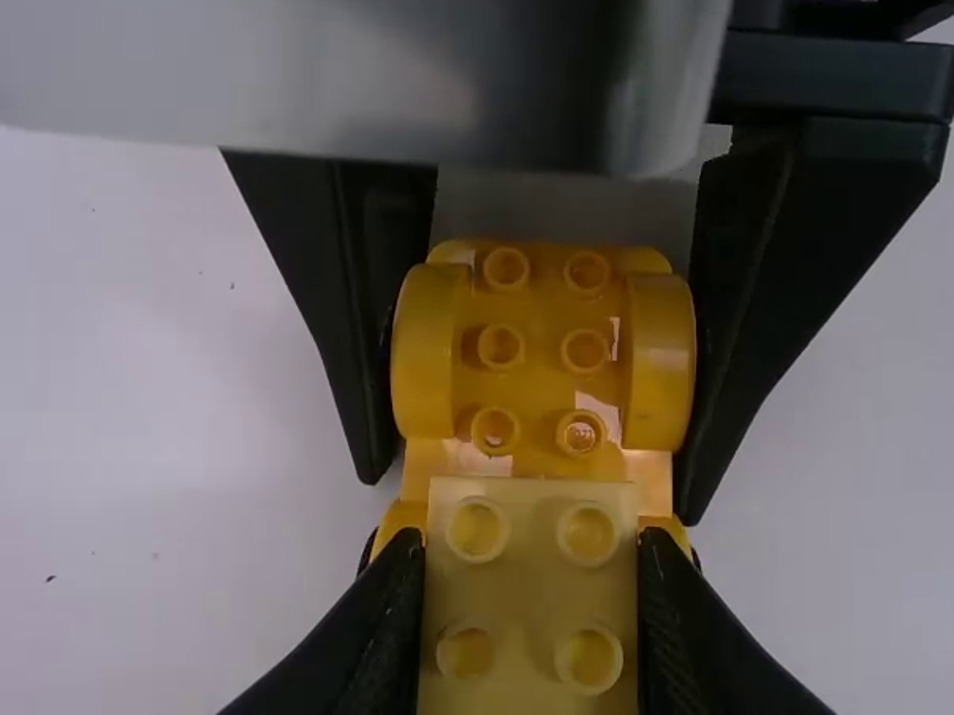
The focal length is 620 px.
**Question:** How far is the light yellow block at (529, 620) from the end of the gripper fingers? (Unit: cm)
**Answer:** 0.8 centimeters

